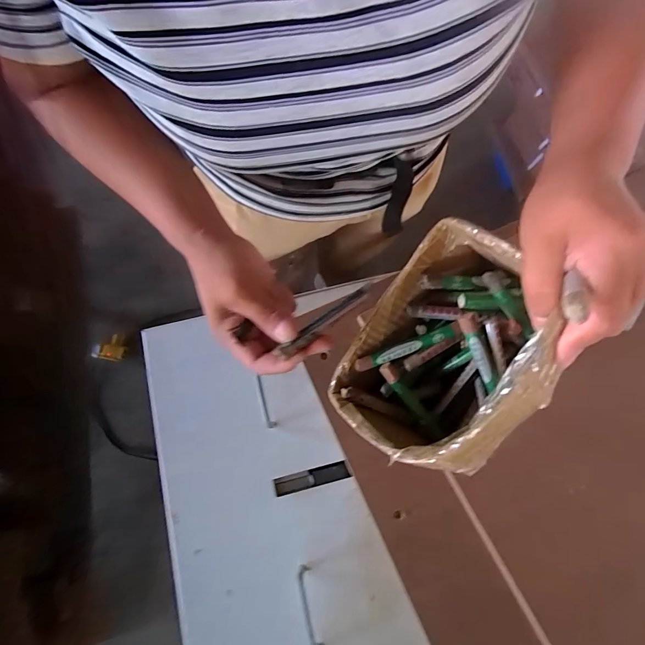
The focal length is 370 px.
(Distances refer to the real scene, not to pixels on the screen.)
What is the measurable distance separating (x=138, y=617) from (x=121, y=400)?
592 millimetres

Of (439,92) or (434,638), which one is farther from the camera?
(434,638)

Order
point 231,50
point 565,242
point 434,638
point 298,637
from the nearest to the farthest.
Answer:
point 231,50 < point 565,242 < point 434,638 < point 298,637

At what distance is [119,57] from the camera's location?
215mm

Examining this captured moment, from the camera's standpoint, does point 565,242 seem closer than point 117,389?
Yes

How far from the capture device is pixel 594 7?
26.5 centimetres

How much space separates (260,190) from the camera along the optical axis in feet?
1.370

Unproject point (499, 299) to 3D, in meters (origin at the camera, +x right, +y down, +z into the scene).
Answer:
(0.159, -0.020, 0.330)

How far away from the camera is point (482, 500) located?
0.535m

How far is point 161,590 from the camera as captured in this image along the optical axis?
102.3cm

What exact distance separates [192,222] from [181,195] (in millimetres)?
32

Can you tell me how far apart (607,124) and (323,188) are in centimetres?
24.8

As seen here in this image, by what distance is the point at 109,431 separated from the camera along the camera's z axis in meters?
1.149

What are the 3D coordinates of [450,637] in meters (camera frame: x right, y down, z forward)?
(0.150, 0.367, 0.429)

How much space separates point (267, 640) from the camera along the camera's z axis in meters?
0.479

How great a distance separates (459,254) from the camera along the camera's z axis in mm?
354

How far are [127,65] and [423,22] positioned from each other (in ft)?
0.561

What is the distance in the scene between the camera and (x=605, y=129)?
0.248 meters

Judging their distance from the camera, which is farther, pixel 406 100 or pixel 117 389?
pixel 117 389

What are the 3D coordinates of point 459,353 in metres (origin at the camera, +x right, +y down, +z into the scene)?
(0.133, 0.030, 0.356)

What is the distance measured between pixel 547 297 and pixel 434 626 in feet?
1.372

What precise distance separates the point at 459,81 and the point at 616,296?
0.511 feet

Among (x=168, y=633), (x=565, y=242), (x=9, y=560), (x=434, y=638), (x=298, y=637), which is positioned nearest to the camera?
(x=565, y=242)
